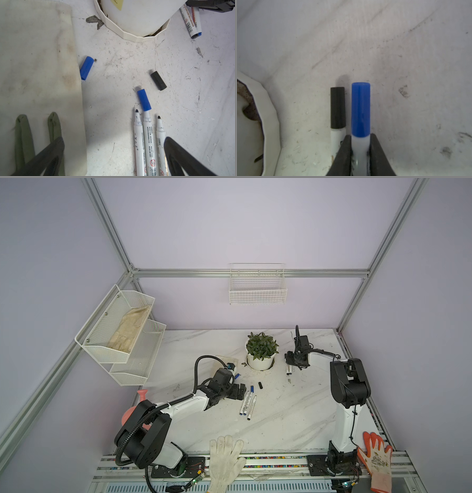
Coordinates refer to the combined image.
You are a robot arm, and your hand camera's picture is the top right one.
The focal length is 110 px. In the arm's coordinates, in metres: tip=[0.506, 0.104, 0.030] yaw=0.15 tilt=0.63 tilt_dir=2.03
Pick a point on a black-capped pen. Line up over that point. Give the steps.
Black-capped pen: pixel (338, 108)
Going straight down, the gripper lands at: (357, 140)
Offset right in the picture ≈ -0.016 m
Offset up in the picture ≈ 0.026 m
Picture right, in the arm's axes = (cos(yaw), sin(yaw)) = (cos(0.15), sin(0.15)) = (0.989, 0.149)
Picture up, in the arm's axes = (-sin(yaw), cos(yaw)) = (-0.149, 0.989)
Move = offset right × picture right + offset up × picture up = -0.016 × (0.989, 0.149) + 0.026 × (-0.149, 0.989) = (-0.020, 0.023) m
Goal = tip + move = (0.506, 0.104) + (-0.020, 0.023) = (0.486, 0.127) m
Distance to move = √((-0.020)² + 0.023²) = 0.030 m
Already lined up (within 0.02 m)? 0.030 ≥ 0.02, so no
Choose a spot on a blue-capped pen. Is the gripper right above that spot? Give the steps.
Blue-capped pen: pixel (360, 109)
Going straight down, the gripper lands at: (357, 140)
Offset right in the picture ≈ 0.007 m
Offset up in the picture ≈ 0.027 m
Picture right, in the arm's axes = (cos(yaw), sin(yaw)) = (cos(0.15), sin(0.15)) = (0.989, 0.149)
Picture up, in the arm's axes = (-sin(yaw), cos(yaw)) = (-0.149, 0.989)
Move = offset right × picture right + offset up × picture up = 0.007 × (0.989, 0.149) + 0.027 × (-0.149, 0.989) = (0.003, 0.028) m
Goal = tip + move = (0.506, 0.104) + (0.003, 0.028) = (0.509, 0.132) m
Distance to move = √(0.003² + 0.028²) = 0.028 m
Lined up (within 0.02 m)? 0.028 ≥ 0.02, so no
